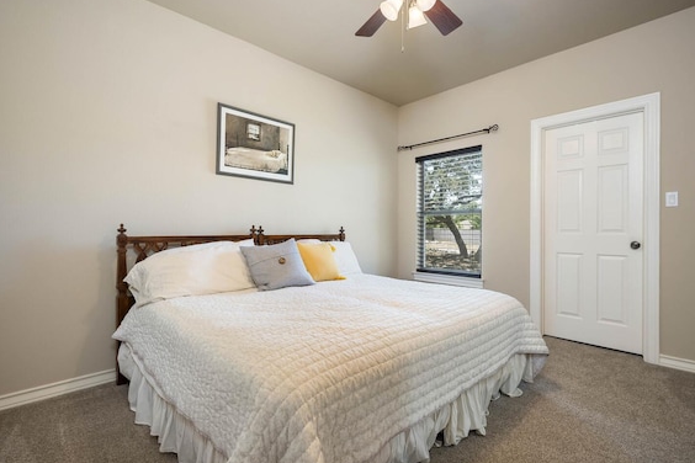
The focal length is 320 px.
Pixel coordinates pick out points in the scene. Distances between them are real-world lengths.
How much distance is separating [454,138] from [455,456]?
3.11 meters

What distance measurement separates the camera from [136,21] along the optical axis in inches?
92.7

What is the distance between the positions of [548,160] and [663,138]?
819 mm

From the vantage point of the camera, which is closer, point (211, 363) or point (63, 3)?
point (211, 363)

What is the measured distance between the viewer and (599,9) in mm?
2320

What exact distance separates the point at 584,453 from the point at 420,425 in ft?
2.64

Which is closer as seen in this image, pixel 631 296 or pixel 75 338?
pixel 75 338

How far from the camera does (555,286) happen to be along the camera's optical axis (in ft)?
9.95

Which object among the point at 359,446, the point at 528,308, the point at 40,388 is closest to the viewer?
the point at 359,446

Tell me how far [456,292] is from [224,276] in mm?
1541

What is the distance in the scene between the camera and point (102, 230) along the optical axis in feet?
7.36

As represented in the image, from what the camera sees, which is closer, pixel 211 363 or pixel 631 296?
pixel 211 363

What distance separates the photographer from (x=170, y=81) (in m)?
2.50

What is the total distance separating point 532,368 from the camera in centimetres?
209

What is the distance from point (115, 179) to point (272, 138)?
4.21ft

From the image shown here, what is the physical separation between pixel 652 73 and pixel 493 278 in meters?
2.16

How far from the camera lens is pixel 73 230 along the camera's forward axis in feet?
7.04

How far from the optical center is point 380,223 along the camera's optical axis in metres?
4.06

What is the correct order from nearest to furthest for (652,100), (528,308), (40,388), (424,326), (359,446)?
1. (359,446)
2. (424,326)
3. (40,388)
4. (652,100)
5. (528,308)

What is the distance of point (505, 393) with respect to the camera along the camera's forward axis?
1.99 meters

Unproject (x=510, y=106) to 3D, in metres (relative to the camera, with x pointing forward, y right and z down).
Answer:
(3.21, 1.67, -1.28)

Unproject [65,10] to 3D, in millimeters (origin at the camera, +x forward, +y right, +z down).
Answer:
(2107, -1778, -1404)

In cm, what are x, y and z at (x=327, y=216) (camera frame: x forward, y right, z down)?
(352, -21, -17)
